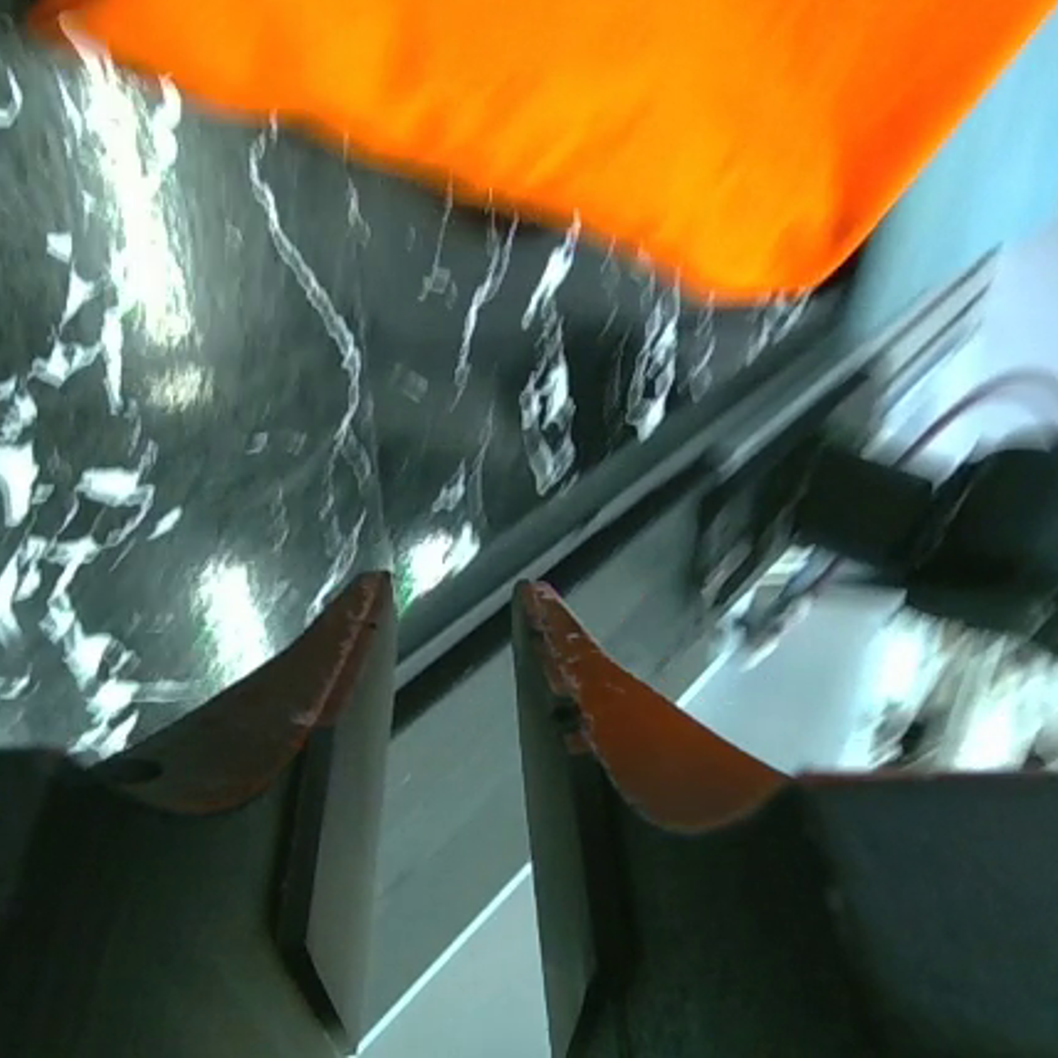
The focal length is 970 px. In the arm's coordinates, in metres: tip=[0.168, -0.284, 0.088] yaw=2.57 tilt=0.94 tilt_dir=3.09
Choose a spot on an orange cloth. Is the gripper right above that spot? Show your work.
Orange cloth: at (705, 63)
Going straight down, the gripper lands at: (157, 453)
Offset right in the image ≈ 0.118 m
Offset up in the image ≈ 0.071 m
Image right, in the arm's axes = (cos(yaw), sin(yaw)) = (cos(2.57), sin(2.57)) = (-0.841, 0.541)
Image up, in the arm's axes = (-sin(yaw), cos(yaw)) = (-0.541, -0.841)
Move = offset right × image right + offset up × image up = 0.118 × (-0.841, 0.541) + 0.071 × (-0.541, -0.841) = (-0.138, 0.004) m
New position = tip + move = (0.168, -0.284) + (-0.138, 0.004) = (0.030, -0.280) m
Length of the move = √((-0.138)² + 0.004²) = 0.138 m
Lined up (within 0.02 m)? 0.138 ≥ 0.02, so no
